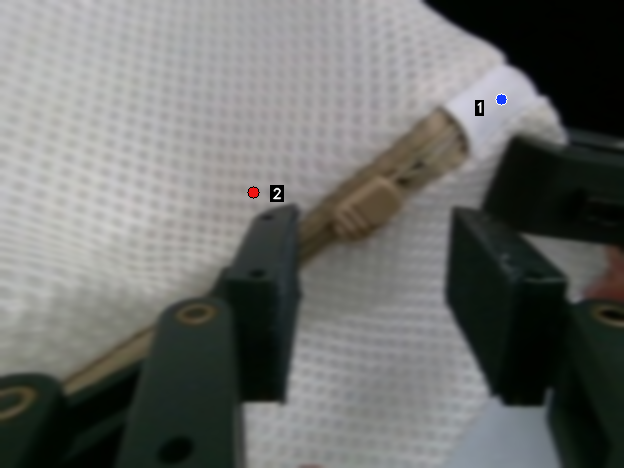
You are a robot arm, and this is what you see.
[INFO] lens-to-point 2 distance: 115 mm.
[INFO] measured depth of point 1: 105 mm.
